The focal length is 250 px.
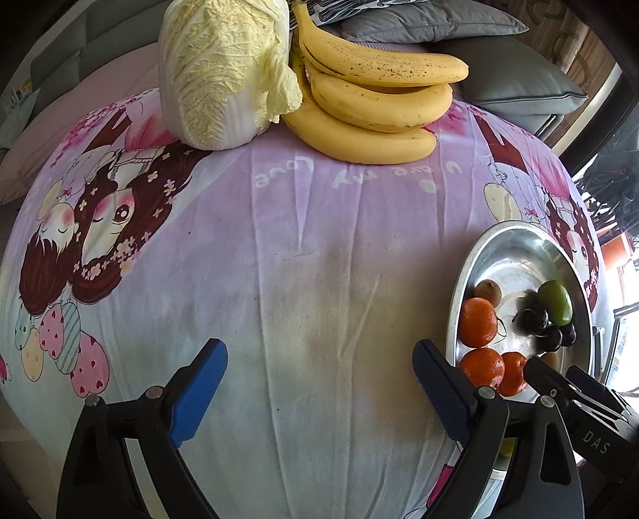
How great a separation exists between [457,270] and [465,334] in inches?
2.23

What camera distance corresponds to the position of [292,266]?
0.563 feet

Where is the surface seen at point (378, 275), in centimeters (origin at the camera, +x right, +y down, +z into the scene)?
(4.3, 0.1, 17.3)

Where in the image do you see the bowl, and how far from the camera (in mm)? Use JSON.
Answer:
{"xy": [518, 235], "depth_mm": 169}

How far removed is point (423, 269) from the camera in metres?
0.175

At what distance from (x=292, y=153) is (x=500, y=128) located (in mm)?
352

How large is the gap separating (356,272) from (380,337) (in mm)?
49

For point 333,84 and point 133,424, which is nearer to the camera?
point 133,424

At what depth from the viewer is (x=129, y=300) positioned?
6.09 inches

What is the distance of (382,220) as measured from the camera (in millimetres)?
187

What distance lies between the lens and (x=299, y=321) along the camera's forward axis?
16.0 centimetres

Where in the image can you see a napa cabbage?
[223, 68]

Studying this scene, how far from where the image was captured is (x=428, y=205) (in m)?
0.193

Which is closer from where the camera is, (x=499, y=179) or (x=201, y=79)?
(x=201, y=79)

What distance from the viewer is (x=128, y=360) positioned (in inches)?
5.50

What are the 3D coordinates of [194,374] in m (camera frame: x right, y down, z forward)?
(-0.048, 0.039, 0.080)

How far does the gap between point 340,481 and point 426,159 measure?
0.297 metres

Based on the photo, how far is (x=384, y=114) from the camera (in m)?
0.166

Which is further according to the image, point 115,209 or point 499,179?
point 499,179
